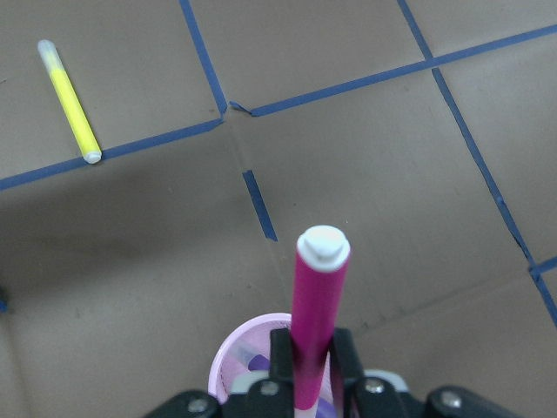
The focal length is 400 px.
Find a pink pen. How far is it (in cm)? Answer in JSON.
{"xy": [322, 247], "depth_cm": 11.0}
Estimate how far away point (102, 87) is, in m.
0.40
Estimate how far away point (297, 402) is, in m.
0.17
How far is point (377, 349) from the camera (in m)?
0.37
